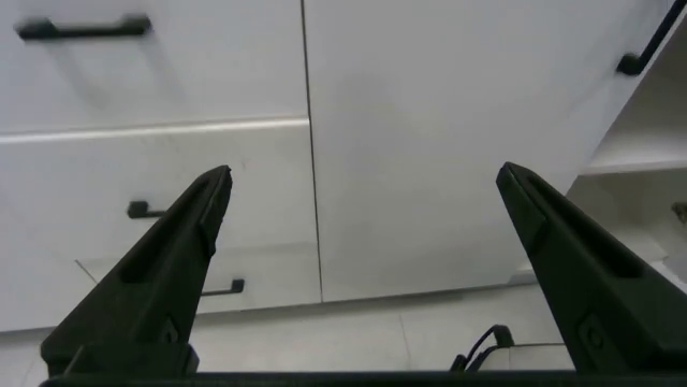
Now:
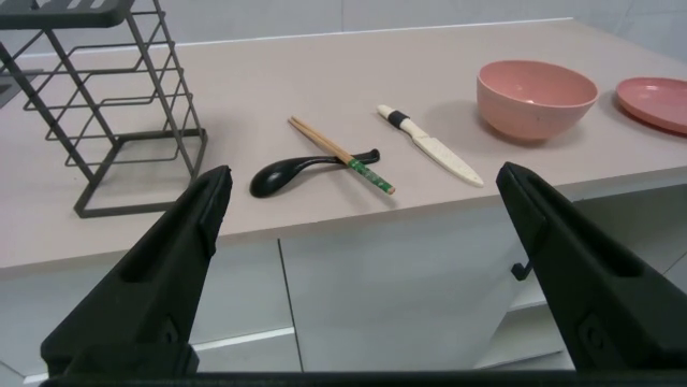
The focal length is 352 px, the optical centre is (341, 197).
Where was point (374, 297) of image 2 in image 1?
[420, 73]
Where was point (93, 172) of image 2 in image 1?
out of view
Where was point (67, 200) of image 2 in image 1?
out of view
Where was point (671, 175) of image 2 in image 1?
out of view
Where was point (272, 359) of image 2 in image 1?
[278, 178]
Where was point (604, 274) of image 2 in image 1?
on the gripper
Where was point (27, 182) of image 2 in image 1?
out of view
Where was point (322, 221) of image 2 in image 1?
out of view
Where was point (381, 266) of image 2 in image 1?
out of view
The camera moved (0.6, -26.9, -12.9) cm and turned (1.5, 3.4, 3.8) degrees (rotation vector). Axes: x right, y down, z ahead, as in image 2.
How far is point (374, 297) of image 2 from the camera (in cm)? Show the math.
In image 1: (420, 73)
Lens distortion: small
Without the rotation = (420, 73) rotated by (-1.5, -3.4, -3.8) degrees = (390, 80)
Disparity in y = 80 - 297 = -217 px
Pixels from centre = 80 - 197 = -117 px
Depth = (focal length × move down - pixels from centre × move ahead) / disparity = (352 × (-26.9) - (-117) × (-12.9)) / (-217) = (-9468.8 - 1509.3) / (-217) = -10978.1 / (-217) = 50.6 cm
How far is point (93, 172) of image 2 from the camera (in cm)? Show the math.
In image 1: out of view, so can't triangulate
Depth ≈ 42.1 cm
